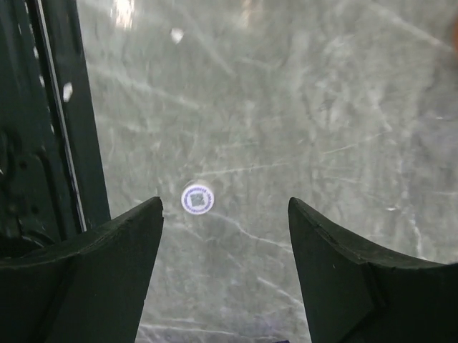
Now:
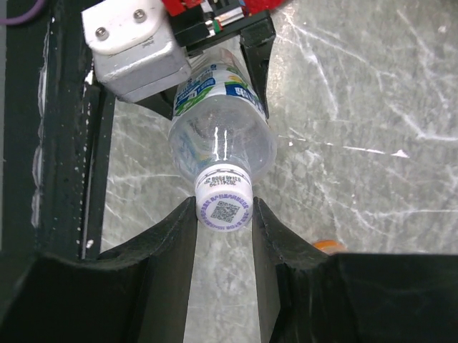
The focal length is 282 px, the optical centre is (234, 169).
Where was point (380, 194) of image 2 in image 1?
out of view
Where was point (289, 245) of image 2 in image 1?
on the gripper
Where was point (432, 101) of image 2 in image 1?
out of view
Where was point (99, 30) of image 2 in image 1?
out of view
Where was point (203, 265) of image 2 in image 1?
[281, 84]
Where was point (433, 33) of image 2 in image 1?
out of view
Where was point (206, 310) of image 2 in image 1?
[295, 166]
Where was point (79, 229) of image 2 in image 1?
[36, 53]
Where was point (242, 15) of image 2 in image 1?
out of view
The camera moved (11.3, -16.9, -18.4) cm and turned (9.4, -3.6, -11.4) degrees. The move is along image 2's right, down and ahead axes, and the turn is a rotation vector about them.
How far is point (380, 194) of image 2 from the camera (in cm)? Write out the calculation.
Same point in image 1: out of view, so can't triangulate
Depth ≈ 41.5 cm
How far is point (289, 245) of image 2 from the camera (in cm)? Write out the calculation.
Same point in image 1: it moves with the camera, so can't triangulate
Depth ≈ 8.4 cm
